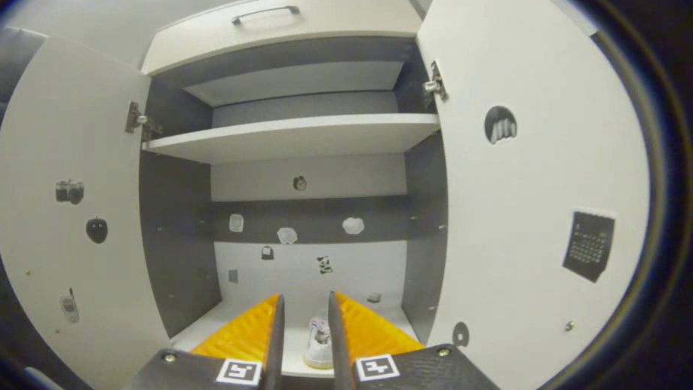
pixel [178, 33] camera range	280mm
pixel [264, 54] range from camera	325mm
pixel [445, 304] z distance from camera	277mm
